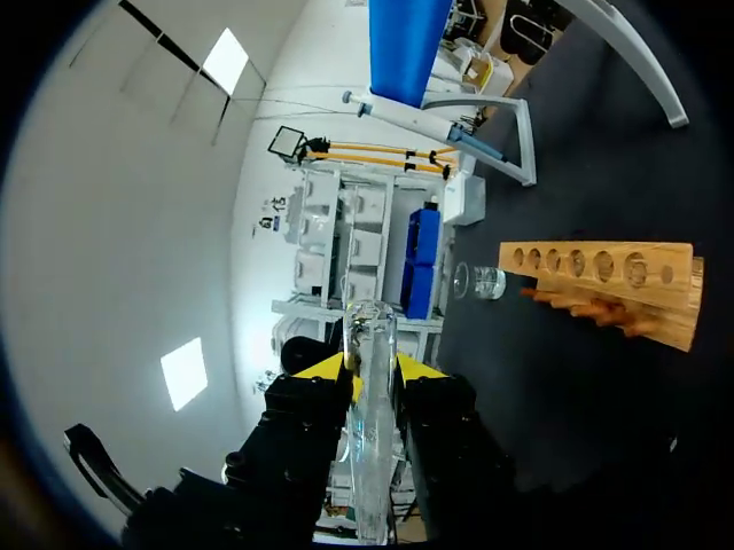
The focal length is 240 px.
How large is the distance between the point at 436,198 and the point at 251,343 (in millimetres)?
2504

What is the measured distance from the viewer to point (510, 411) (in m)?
0.287

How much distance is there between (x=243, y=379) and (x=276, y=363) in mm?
634

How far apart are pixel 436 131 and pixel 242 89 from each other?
2846 millimetres

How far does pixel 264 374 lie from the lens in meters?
2.536

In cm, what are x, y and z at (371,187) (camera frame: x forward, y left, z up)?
(217.5, 0.9, 74.7)

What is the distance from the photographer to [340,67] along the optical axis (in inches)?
87.38

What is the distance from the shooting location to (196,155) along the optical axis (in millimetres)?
1553

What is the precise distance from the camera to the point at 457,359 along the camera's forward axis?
1.862 ft

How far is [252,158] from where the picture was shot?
232.7 cm

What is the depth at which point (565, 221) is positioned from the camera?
0.233m

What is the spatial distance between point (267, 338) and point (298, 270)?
46.51 inches

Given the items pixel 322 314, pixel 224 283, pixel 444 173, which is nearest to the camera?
pixel 444 173

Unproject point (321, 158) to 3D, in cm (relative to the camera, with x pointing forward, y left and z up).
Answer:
(183.2, 41.6, 90.0)

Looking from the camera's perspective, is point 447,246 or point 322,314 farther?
point 447,246

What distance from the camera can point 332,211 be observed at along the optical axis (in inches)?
71.24

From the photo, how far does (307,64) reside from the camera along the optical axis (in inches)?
87.45

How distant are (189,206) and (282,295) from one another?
1.326 m

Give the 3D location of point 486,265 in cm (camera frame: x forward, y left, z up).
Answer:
(47.9, -24.6, 0.5)

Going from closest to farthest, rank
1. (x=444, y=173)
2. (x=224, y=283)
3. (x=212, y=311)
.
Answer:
(x=444, y=173) → (x=212, y=311) → (x=224, y=283)

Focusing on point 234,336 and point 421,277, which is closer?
point 421,277

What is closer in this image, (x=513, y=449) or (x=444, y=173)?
(x=513, y=449)

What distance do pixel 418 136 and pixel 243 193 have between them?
200.8cm
